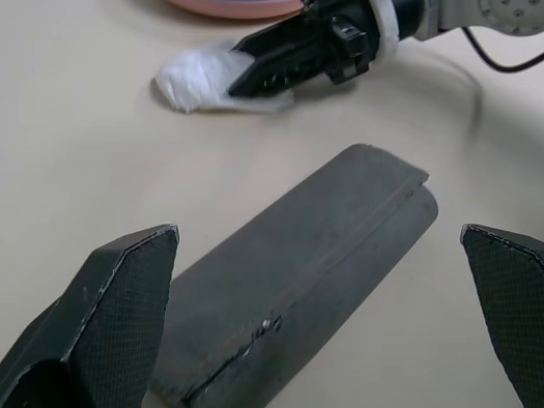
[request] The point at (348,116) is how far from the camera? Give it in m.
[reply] 0.294m
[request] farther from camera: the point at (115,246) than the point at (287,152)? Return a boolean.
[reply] false
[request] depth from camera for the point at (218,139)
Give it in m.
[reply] 0.270m
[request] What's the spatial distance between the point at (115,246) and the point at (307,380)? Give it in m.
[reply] 0.121m
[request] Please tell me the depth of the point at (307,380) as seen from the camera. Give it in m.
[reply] 0.169m
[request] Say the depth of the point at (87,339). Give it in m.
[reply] 0.061m
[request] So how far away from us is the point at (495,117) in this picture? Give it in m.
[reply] 0.308m
